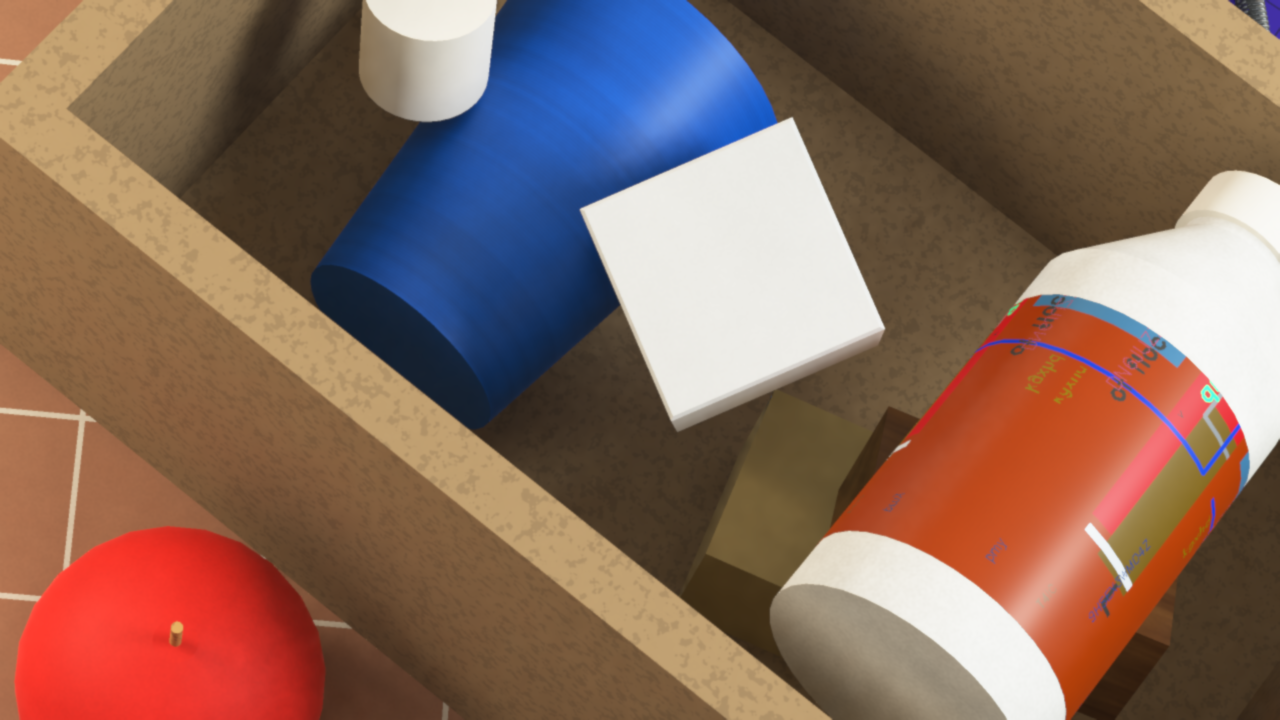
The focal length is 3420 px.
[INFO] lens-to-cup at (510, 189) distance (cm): 75.7
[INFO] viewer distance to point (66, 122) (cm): 69.2
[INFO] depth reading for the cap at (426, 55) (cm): 74.5
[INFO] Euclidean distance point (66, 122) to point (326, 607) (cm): 15.0
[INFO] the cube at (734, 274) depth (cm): 71.3
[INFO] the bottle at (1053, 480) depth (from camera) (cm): 68.5
